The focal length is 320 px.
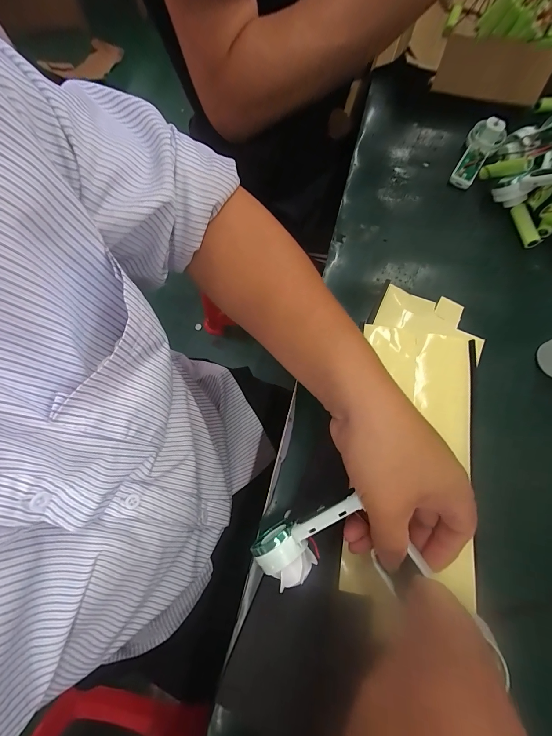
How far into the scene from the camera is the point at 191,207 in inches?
8.87

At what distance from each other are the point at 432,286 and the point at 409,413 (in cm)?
19.9

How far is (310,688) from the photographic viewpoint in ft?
0.762

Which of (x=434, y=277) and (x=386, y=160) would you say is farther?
(x=386, y=160)

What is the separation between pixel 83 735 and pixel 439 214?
1.143m

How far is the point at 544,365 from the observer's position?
29.1 cm

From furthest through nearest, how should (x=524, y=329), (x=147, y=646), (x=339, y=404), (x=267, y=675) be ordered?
1. (x=147, y=646)
2. (x=524, y=329)
3. (x=267, y=675)
4. (x=339, y=404)

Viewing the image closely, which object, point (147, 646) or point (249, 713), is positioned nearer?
point (249, 713)

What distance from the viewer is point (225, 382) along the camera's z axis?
43.3cm

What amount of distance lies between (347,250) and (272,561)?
1.031ft

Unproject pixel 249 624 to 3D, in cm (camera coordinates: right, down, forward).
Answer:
(-2.1, 20.8, 25.7)

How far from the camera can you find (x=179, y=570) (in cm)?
29.2

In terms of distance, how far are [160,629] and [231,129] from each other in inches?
24.42

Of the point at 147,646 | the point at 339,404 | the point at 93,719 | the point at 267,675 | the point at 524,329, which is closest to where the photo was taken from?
the point at 339,404

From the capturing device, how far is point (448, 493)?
7.46 inches

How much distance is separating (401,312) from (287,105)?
27.0 centimetres

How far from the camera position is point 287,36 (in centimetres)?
28.8

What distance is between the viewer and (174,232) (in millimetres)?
234

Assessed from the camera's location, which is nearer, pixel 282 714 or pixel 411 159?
pixel 282 714

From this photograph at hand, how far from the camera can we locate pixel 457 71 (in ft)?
1.364

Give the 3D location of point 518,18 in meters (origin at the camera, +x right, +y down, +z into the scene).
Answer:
(0.330, -0.474, 0.429)

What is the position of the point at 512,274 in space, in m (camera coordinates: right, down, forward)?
(0.247, -0.097, 0.330)

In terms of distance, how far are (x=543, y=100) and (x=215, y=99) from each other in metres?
0.412
